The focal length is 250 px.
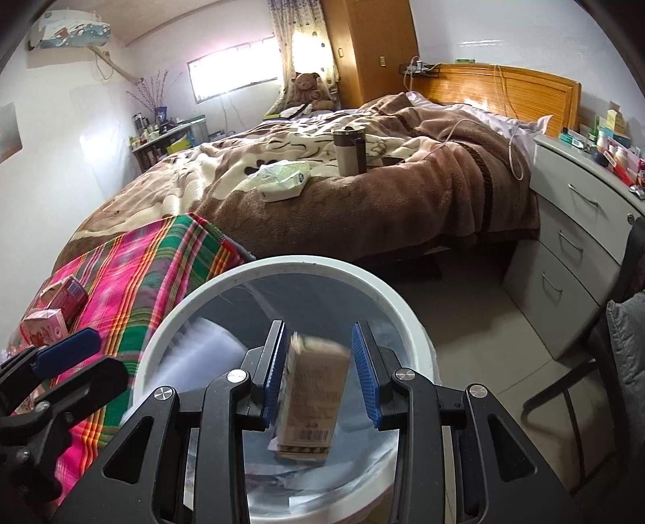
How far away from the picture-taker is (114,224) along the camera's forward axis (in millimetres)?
611

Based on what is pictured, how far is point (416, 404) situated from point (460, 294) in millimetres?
856

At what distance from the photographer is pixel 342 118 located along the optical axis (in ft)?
3.550

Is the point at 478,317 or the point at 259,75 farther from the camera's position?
the point at 259,75

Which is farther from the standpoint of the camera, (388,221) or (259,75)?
(259,75)

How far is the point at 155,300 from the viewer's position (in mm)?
247

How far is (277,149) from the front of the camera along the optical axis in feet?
2.353

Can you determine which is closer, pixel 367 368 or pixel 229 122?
pixel 367 368

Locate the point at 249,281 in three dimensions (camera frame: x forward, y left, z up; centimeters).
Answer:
(25.3, 7.0, -1.4)

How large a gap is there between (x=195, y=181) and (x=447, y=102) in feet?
4.926

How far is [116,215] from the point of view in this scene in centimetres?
65.6

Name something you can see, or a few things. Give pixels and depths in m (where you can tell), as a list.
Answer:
- pink-green plaid cloth (133, 274): 0.288 m
- white trash bin (161, 343): 0.194 m
- chair (629, 356)
- blurred brown carton (313, 399): 0.095 m

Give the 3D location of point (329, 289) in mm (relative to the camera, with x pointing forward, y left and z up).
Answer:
(238, -13, -20)

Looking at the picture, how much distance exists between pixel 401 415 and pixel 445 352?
69.5 centimetres

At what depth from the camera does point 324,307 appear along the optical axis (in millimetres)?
252

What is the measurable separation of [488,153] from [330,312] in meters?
0.650

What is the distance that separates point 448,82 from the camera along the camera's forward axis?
1052 mm

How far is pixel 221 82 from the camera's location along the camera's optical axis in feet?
6.203
